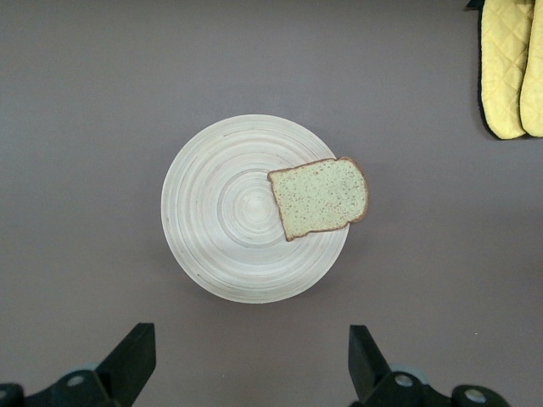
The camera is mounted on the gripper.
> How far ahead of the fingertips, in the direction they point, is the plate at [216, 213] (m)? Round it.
0.38 m along the approach axis.
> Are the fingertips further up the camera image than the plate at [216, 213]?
No.
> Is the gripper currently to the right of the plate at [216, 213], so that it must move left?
yes
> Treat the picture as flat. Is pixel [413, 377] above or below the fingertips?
In the picture, pixel [413, 377] is below the fingertips.
